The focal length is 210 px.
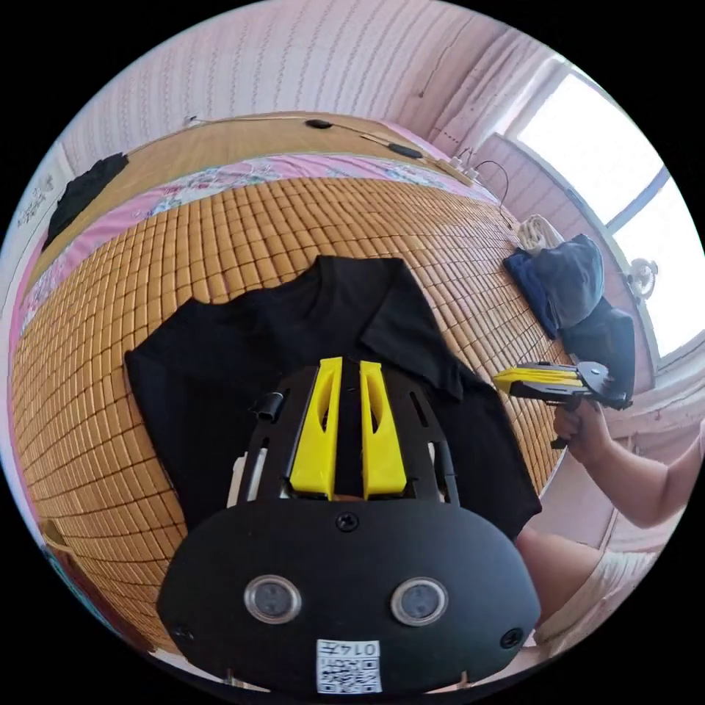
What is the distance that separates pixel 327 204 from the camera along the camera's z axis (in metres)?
0.327

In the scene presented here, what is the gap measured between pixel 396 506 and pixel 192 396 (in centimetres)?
22.1

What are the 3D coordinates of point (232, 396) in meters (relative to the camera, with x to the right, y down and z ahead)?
(-0.126, 0.038, 0.188)

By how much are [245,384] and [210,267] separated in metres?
0.180

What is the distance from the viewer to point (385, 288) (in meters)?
0.277

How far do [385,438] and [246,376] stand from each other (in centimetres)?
17.6

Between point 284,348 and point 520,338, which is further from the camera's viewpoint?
point 520,338

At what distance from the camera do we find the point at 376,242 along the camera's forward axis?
323 millimetres

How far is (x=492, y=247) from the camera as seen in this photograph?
0.467m

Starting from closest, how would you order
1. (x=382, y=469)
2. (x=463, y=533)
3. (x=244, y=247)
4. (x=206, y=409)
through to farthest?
1. (x=463, y=533)
2. (x=382, y=469)
3. (x=206, y=409)
4. (x=244, y=247)

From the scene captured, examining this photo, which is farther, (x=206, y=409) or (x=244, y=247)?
(x=244, y=247)

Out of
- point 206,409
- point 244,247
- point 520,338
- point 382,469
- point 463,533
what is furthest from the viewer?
point 520,338

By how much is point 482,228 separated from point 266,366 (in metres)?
0.717

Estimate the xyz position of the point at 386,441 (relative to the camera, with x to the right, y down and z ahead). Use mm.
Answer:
(12, 31, 74)

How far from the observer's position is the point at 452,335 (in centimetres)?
30.1

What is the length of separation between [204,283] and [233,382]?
14.8 cm

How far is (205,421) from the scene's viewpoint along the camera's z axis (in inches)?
6.78

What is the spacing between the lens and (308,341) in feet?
0.744

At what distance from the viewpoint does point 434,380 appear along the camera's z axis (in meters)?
0.256

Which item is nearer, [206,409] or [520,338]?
[206,409]

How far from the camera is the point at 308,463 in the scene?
0.216ft

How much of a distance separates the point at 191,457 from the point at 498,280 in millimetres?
639

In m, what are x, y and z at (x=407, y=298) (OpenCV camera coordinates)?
(0.074, -0.087, 0.282)
